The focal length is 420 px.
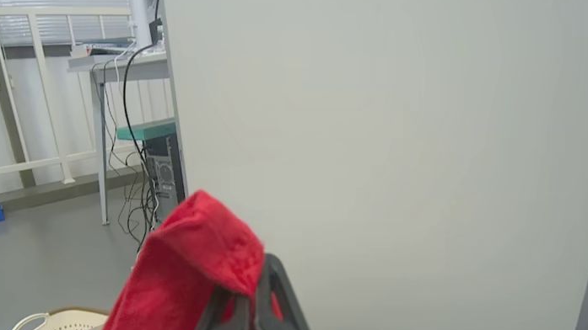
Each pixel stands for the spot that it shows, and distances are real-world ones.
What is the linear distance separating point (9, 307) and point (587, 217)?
1.484 m

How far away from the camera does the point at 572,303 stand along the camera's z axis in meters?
0.531

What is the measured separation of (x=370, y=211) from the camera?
72.8 cm

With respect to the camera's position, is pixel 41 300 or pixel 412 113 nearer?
pixel 412 113

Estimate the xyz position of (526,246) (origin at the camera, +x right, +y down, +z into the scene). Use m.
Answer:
(0.300, 0.107, 0.559)

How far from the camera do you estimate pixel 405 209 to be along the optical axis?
0.678 meters

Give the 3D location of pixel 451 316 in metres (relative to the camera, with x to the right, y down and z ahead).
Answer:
(0.247, 0.237, 0.649)

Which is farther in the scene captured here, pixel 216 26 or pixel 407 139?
pixel 216 26

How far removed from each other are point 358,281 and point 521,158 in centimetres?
35.8

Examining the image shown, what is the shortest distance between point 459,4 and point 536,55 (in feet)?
0.373

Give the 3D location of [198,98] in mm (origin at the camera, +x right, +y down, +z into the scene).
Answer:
(-236, -161, 1036)

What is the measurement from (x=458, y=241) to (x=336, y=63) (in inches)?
13.36

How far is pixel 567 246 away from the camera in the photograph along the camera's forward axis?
526 mm

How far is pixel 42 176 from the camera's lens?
6.988 ft

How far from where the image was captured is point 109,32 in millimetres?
2273

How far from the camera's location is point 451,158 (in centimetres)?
61.1

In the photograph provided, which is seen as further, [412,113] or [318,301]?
[318,301]

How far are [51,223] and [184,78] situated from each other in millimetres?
1288

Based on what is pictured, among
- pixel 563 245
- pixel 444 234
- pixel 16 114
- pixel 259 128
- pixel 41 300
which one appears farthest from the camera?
pixel 16 114

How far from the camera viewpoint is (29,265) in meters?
1.460

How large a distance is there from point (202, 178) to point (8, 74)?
1559 mm

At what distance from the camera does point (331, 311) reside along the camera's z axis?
846 millimetres

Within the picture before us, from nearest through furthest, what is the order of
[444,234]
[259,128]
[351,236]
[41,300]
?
[444,234] → [351,236] → [259,128] → [41,300]
